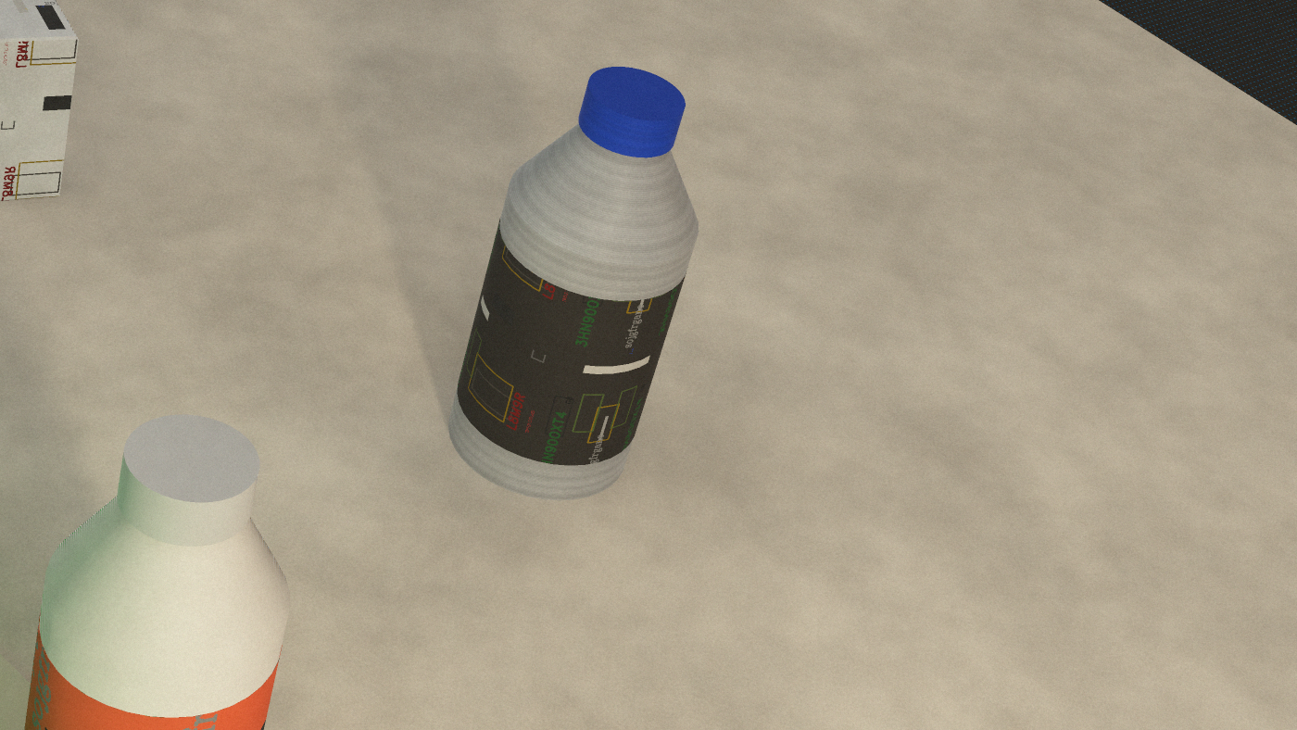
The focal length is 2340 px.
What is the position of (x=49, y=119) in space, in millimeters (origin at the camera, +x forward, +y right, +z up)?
(796, -204, 83)

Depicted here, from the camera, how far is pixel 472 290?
836mm

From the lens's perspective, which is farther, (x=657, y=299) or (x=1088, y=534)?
(x=1088, y=534)

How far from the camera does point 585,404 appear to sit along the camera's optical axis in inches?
28.79

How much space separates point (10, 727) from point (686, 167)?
1.347ft

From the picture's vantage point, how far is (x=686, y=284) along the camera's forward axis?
87.3 centimetres

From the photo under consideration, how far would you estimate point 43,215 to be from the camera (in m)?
0.808

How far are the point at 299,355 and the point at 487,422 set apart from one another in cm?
7.8

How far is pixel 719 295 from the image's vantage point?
873mm

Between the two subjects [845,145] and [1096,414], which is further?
[845,145]

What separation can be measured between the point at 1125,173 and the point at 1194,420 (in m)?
0.178

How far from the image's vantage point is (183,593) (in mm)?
520

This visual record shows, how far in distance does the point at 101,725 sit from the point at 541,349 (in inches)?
8.92

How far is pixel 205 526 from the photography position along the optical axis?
1.687 ft

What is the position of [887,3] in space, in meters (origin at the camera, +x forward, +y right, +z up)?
(1.107, 0.113, 0.171)

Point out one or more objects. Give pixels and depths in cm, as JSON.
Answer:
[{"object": "bottle", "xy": [164, 595], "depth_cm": 51.9}]

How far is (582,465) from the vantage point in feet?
2.455
